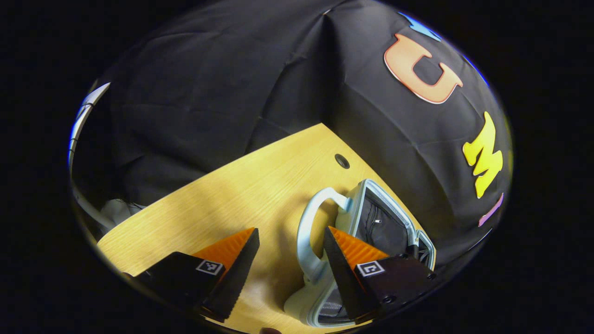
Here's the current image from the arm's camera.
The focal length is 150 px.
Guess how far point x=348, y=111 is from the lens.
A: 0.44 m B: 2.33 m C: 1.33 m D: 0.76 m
A: 0.44 m
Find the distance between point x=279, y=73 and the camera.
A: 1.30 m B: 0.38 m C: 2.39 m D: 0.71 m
B: 0.38 m
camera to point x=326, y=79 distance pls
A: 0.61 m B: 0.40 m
B: 0.40 m
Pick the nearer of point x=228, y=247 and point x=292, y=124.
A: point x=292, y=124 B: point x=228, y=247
B: point x=228, y=247
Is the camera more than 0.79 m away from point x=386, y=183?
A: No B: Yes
A: No
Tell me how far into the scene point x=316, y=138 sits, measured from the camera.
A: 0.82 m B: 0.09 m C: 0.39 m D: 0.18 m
C: 0.39 m
